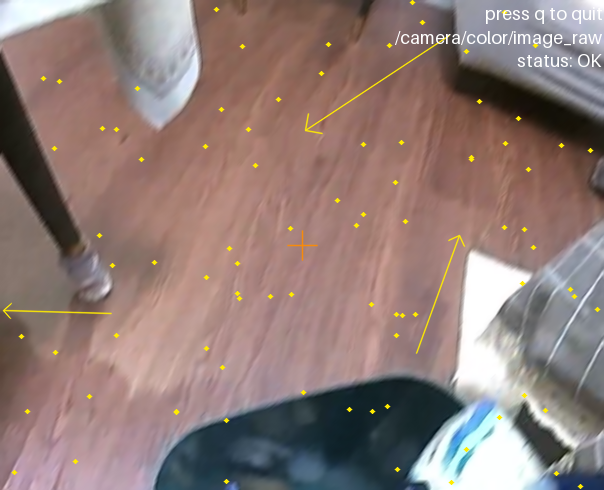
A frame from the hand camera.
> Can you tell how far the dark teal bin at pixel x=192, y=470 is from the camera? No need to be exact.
Roughly 13 inches.
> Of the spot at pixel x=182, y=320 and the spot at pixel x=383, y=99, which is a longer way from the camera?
The spot at pixel x=383, y=99.
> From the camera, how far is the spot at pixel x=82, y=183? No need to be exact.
Roughly 32 inches.
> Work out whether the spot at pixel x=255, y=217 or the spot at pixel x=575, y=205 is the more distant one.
The spot at pixel x=575, y=205.
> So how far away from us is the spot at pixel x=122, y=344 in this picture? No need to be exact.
Roughly 26 inches.
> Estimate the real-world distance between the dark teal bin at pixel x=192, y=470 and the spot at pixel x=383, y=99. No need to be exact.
Roughly 37 inches.
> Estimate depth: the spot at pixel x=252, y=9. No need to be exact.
Roughly 52 inches.
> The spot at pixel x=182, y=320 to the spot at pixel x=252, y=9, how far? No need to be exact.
Roughly 37 inches.
